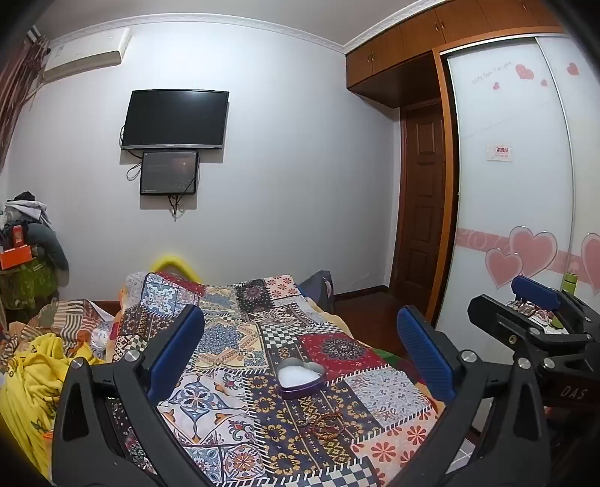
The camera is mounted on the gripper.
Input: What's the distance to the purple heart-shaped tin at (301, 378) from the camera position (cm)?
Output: 39.8 centimeters.
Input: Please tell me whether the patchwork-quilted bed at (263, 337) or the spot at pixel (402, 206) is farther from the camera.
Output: The spot at pixel (402, 206).
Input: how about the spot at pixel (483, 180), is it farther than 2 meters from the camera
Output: No.
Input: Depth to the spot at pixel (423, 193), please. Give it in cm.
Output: 191.1 centimeters.
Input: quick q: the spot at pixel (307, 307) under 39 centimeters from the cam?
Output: No.
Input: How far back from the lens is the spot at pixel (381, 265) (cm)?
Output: 237.3 centimeters.
